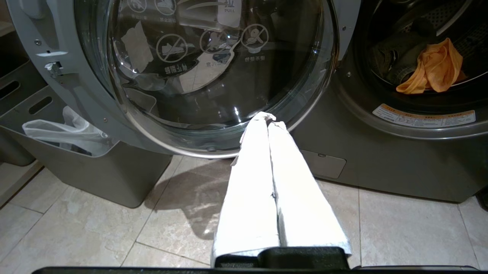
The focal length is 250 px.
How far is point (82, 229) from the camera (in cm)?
80.5
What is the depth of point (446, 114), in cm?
65.6
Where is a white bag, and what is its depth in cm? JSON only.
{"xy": [65, 129], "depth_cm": 69.2}
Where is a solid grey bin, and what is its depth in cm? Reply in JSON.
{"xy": [95, 171], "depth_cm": 68.8}
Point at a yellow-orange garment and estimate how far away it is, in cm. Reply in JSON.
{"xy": [434, 68], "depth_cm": 67.1}
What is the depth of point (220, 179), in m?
0.94
